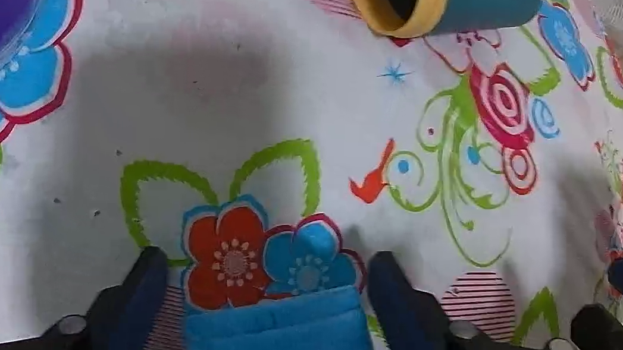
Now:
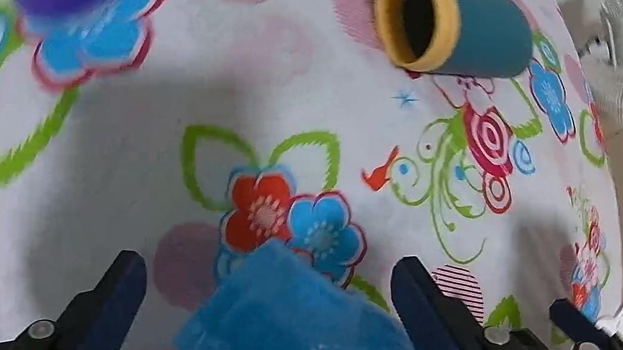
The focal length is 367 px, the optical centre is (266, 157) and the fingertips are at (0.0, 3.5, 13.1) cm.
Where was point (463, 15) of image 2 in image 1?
out of view
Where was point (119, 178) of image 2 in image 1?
[60, 245]
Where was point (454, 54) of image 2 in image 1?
[448, 7]
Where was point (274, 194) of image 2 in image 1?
[241, 234]
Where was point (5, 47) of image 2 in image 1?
out of view
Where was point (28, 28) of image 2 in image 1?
out of view
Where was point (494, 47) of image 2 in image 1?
out of view
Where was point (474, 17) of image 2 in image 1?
out of view
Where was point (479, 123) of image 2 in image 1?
[490, 87]
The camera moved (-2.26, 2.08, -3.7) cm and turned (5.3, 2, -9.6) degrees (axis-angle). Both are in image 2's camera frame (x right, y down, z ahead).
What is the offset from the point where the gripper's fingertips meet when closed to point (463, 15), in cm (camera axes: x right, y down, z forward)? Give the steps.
Match in image 1: out of view, so can't triangulate
Depth by eye ≈ 16.7 cm
Right of the camera ≈ 10.7 cm
Down from the camera ≈ -7.7 cm
Offset = (right, down, depth) - fingertips = (10.7, -7.7, 16.7) - (0.0, 3.5, 13.1) = (10.7, -11.2, 3.6) cm
Would closing now pinch that exact spot? no
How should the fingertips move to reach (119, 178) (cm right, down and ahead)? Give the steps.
Match in image 1: (60, 245)
Lens distortion: too large to triangulate
Depth by eye ≈ 15.0 cm
Right of the camera ≈ -6.3 cm
Down from the camera ≈ 0.9 cm
Offset = (right, down, depth) - fingertips = (-6.3, 0.9, 15.0) - (0.0, 3.5, 13.1) = (-6.3, -2.6, 1.9) cm
Would closing now pinch that exact spot? no
